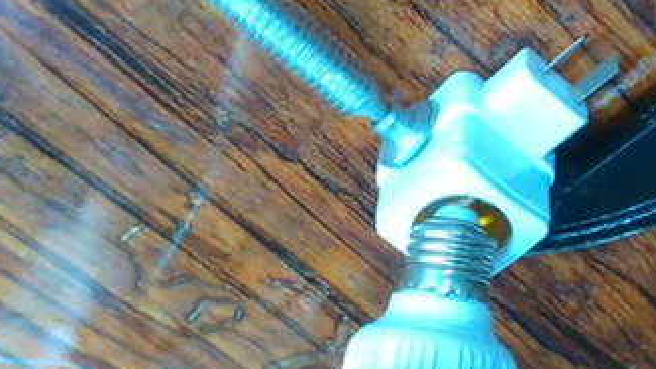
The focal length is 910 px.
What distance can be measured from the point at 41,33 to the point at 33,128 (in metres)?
0.039

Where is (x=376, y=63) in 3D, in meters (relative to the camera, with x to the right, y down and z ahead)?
(0.015, -0.038, 0.285)

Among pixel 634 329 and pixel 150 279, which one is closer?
pixel 634 329

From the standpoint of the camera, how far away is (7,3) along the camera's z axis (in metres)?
0.295

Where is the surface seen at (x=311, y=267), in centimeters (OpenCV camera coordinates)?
(-0.6, 3.1, 34.6)

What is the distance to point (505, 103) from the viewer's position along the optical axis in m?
0.265

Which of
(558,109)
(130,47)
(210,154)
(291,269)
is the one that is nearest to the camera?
(558,109)

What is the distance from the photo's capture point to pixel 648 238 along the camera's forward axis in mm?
310

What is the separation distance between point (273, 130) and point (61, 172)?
0.081 metres

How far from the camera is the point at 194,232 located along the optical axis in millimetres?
345

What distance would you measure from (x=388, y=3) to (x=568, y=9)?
0.174ft

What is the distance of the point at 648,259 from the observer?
0.316 metres

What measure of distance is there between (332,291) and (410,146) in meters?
0.099

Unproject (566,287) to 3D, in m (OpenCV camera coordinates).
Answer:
(0.088, 0.038, 0.332)

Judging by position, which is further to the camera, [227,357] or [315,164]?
[227,357]

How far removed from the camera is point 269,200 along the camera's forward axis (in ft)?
1.080

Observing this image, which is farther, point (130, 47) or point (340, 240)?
point (340, 240)

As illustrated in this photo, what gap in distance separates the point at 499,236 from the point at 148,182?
134 millimetres

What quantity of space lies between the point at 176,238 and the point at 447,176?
0.437 ft

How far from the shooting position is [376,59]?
0.284m

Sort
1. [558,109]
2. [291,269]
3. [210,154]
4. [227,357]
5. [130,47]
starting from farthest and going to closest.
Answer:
1. [227,357]
2. [291,269]
3. [210,154]
4. [130,47]
5. [558,109]

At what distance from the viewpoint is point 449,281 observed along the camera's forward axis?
19.3 cm

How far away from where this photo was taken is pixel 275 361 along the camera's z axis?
0.386 metres
